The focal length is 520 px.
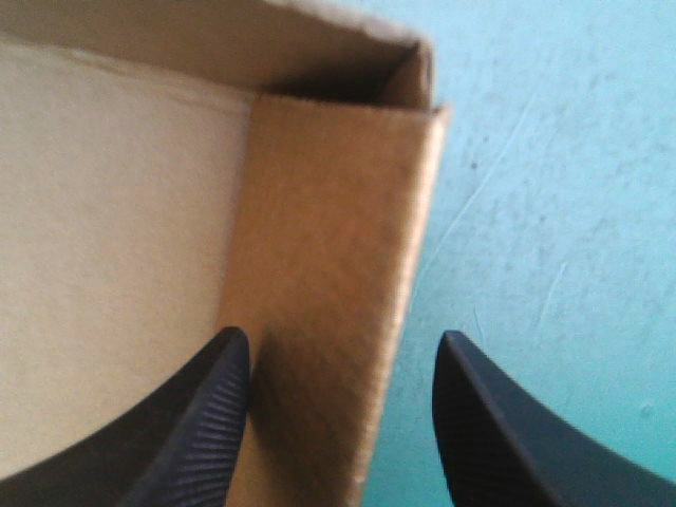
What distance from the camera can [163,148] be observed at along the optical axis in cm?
16.9

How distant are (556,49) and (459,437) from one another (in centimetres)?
13.0

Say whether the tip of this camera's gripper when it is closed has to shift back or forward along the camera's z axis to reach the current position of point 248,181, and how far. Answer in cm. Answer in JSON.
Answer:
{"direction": "forward", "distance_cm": 4.0}

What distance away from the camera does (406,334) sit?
0.188m

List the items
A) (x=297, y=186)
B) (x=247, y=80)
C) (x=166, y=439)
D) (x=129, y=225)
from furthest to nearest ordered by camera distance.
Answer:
(x=129, y=225) → (x=247, y=80) → (x=297, y=186) → (x=166, y=439)

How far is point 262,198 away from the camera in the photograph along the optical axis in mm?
146

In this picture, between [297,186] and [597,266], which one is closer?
[297,186]

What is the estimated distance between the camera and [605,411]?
0.654ft

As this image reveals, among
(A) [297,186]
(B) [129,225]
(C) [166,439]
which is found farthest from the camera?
(B) [129,225]

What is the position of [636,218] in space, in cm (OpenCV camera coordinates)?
(10.5, -0.4, 18.5)

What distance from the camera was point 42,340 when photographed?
179 mm

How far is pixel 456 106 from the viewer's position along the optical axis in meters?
0.172

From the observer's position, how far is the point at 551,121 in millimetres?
176

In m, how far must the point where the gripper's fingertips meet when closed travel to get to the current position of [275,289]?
0.024

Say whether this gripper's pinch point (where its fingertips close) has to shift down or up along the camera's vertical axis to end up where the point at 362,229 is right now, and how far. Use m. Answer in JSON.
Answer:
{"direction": "up", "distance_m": 0.032}

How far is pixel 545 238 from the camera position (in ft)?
0.604

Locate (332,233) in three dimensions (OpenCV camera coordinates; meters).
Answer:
(-0.001, 0.001, 0.098)

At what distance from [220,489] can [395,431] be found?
109 mm

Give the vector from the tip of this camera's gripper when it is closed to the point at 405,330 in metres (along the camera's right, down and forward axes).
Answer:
(0.023, 0.004, 0.065)

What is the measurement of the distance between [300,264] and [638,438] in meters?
0.170

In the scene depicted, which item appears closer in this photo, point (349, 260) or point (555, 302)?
point (349, 260)

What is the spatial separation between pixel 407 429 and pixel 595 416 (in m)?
0.072

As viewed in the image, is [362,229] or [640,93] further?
[640,93]

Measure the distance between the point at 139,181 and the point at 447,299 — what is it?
112 millimetres

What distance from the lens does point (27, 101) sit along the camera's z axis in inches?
6.41

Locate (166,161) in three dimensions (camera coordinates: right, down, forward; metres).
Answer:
(-0.055, -0.022, 0.169)

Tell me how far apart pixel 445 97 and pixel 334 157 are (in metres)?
0.084
